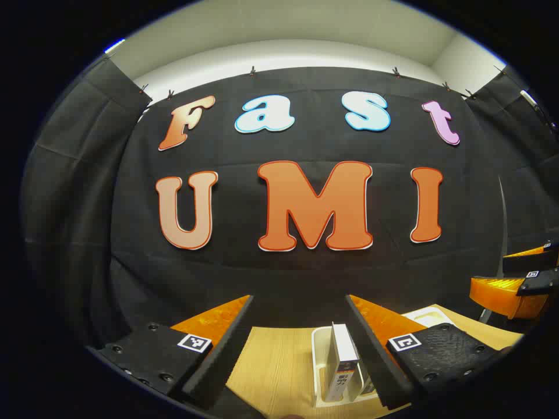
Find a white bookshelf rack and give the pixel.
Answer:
(318,364)

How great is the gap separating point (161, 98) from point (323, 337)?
4.415ft

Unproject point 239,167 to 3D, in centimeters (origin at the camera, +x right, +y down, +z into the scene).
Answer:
(-14.0, -16.3, 61.2)

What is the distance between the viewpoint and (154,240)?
0.66m

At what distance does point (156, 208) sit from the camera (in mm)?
662

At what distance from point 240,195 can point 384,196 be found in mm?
477

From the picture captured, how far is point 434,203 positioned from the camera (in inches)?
19.33

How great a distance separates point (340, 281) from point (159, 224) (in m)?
0.74

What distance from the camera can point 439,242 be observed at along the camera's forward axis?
49.4cm

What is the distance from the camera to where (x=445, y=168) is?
19.26 inches

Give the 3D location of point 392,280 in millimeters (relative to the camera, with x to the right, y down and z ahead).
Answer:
(409, 297, 543)

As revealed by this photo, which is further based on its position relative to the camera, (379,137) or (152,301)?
(152,301)

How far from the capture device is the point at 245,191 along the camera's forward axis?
0.60m

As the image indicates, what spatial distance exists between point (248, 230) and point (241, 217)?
0.05 metres

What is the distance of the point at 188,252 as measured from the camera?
637 mm

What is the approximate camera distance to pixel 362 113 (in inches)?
21.62

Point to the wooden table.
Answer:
[274, 366]

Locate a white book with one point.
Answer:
(343,359)
